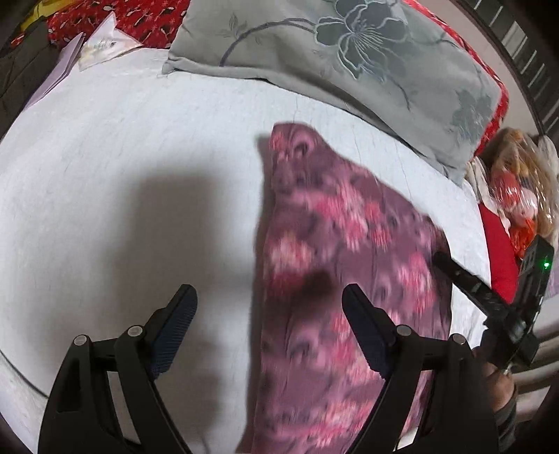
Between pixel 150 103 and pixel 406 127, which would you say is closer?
pixel 150 103

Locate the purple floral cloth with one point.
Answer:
(352,279)

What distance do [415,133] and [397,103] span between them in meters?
0.071

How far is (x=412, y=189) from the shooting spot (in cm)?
27.2

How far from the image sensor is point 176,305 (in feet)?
0.284

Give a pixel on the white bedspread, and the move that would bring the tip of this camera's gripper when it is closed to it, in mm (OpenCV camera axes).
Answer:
[139, 157], offset (-128, -104, 44)

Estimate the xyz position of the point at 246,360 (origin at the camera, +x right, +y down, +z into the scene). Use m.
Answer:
(-0.018, 0.098, 0.138)

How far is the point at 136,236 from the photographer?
14.8 cm

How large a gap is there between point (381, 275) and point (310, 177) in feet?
0.309

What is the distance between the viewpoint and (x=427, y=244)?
180 millimetres

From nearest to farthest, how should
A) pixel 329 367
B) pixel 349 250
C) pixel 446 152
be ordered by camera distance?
1. pixel 329 367
2. pixel 349 250
3. pixel 446 152

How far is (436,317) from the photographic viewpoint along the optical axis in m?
0.153

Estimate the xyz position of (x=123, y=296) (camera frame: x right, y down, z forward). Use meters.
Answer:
(-0.110, 0.051, 0.128)

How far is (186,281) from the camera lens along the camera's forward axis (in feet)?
0.483

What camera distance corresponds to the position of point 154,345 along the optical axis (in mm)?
62

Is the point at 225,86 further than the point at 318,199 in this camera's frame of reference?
Yes

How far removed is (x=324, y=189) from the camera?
0.154m

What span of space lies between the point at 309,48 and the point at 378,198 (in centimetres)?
23.3

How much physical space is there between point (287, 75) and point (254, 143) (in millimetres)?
157
